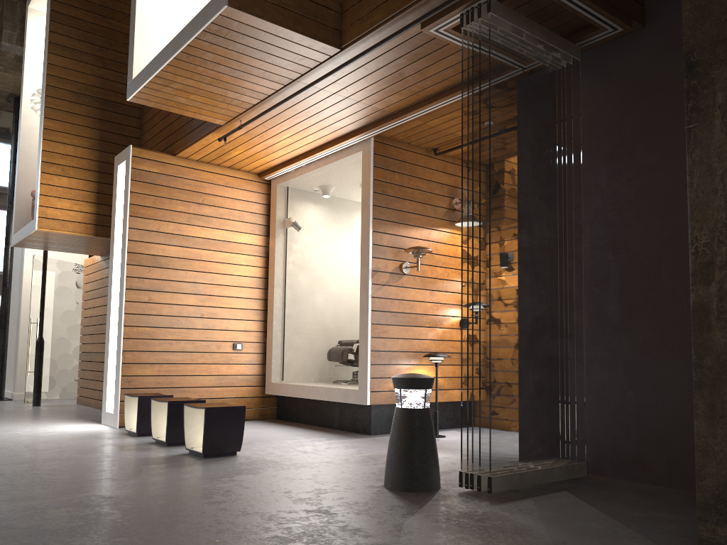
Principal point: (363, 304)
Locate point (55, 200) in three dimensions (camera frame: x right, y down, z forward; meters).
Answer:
(-3.68, -1.24, 7.51)

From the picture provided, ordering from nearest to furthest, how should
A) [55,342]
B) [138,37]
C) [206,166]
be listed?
[138,37], [206,166], [55,342]

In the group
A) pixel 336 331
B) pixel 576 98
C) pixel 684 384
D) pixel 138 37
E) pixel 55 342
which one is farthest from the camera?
pixel 55 342

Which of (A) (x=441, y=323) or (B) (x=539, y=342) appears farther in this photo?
(A) (x=441, y=323)

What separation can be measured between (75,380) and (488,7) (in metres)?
9.46

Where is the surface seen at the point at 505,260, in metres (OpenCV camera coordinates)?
(0.86, -0.26, 3.79)

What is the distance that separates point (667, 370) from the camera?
13.2ft

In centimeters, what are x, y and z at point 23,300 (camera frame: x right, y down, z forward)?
(-565, -6, 1044)

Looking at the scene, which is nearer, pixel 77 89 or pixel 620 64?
pixel 620 64

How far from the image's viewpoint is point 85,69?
25.6 ft

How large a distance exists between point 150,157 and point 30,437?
320cm

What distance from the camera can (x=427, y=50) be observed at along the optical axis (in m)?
4.66

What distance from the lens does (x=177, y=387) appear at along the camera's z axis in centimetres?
711

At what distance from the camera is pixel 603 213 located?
4.45 meters

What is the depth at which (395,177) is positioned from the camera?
6.56 metres

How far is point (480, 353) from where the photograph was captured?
3.72 m

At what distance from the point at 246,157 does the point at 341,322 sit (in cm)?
245

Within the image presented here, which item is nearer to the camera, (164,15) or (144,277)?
(164,15)

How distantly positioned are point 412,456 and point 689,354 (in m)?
1.85

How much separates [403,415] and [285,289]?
426 cm

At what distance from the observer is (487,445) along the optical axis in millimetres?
3711

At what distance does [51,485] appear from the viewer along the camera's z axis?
12.4 feet

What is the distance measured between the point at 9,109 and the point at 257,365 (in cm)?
736
